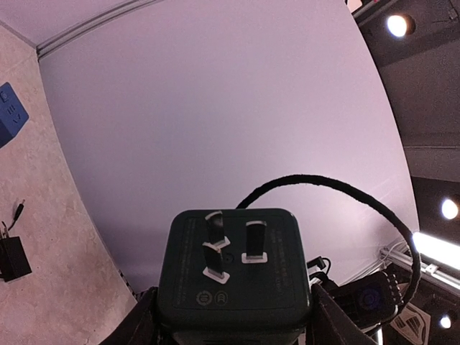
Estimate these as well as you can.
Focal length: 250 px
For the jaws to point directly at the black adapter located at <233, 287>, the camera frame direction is up.
